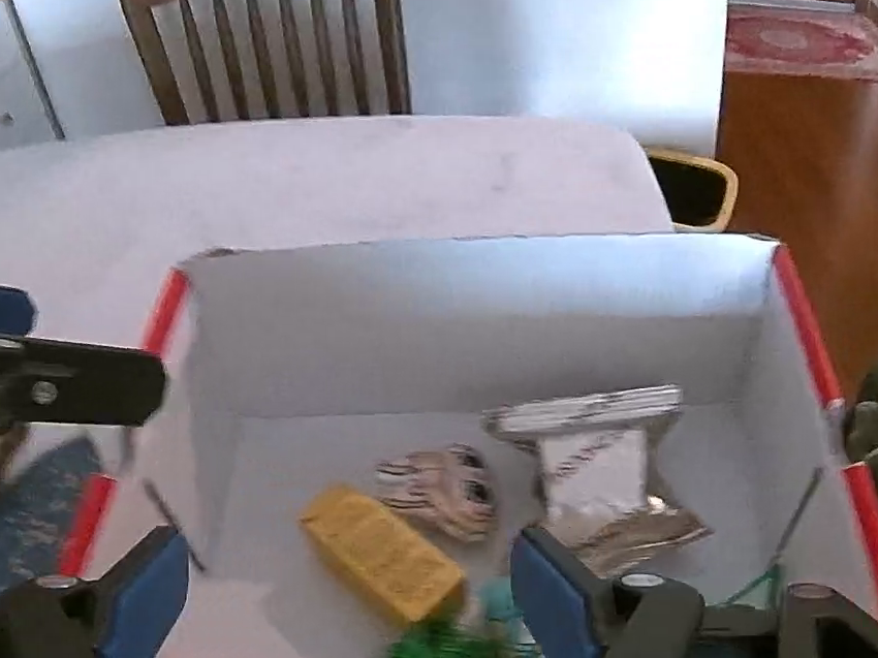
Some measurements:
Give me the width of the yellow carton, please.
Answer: roughly 0.038 m
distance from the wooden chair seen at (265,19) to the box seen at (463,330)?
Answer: roughly 1.002 m
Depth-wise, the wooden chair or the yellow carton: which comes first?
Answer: the yellow carton
